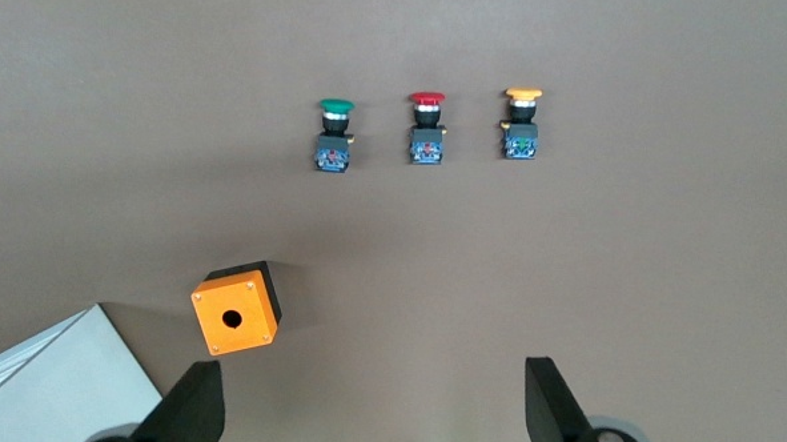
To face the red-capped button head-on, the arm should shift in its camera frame up.
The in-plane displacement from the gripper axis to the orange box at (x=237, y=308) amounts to 0.173 m to the left and 0.127 m down.
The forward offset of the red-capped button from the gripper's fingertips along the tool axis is 0.411 m.
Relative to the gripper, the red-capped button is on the right.
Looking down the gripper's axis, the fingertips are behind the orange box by 0.391 m.
